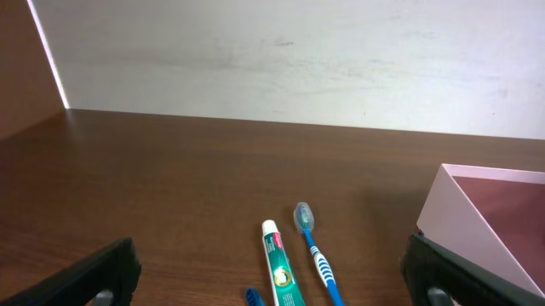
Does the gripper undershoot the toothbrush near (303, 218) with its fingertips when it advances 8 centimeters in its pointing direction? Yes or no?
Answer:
yes
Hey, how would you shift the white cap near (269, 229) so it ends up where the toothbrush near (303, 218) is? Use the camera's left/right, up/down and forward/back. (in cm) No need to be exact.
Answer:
right 4 centimeters, up 1 centimeter, forward 2 centimeters
